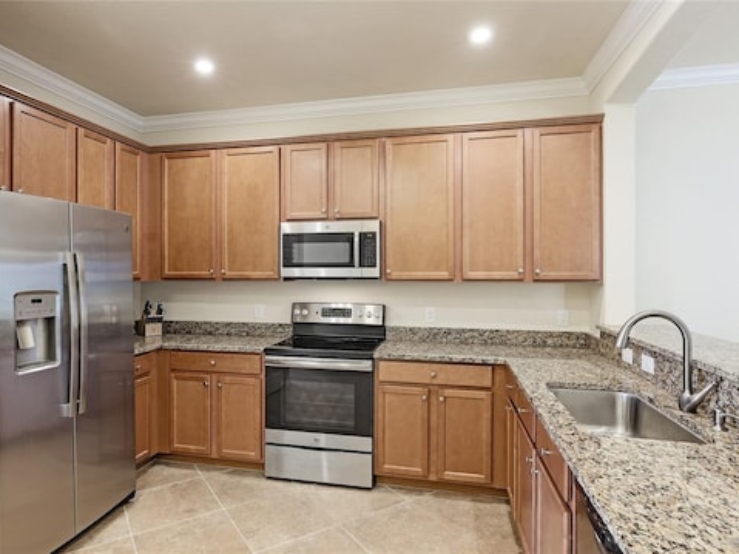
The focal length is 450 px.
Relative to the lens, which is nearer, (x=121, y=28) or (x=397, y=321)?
(x=121, y=28)

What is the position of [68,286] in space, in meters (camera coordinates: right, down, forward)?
(-1.53, 0.05, 2.20)

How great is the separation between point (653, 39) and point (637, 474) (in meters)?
2.02

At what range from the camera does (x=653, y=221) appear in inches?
132

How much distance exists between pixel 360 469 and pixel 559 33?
113 inches

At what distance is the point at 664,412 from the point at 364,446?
176 cm

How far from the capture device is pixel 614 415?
6.89 ft

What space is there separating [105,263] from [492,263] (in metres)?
2.44

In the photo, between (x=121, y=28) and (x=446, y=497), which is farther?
(x=446, y=497)

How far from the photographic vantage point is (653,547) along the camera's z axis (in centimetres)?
87

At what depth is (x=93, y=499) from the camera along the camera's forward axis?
7.82 ft

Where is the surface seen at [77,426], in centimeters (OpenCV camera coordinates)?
(-153, 78, 227)

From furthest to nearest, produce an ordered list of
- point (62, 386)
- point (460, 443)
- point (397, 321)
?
point (397, 321), point (460, 443), point (62, 386)

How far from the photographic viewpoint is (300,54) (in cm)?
273

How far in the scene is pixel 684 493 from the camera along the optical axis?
1107mm

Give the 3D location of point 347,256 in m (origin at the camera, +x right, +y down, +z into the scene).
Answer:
(-0.16, -0.14, 3.27)

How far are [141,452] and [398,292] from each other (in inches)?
86.0

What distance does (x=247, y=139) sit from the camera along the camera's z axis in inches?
141

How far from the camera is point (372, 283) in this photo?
11.8 feet

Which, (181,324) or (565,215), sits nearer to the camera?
(565,215)

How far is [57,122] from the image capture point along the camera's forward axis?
261 centimetres

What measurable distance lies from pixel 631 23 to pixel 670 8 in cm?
36

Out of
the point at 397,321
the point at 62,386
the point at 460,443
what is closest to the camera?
the point at 62,386
